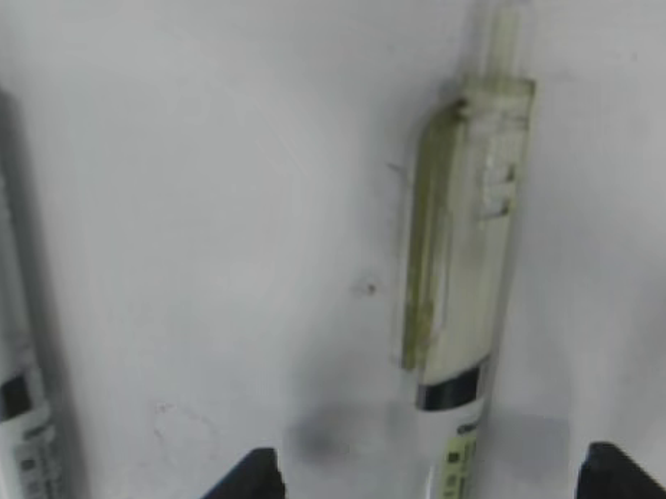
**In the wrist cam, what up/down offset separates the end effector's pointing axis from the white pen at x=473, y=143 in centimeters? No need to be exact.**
Offset is 5 cm up.

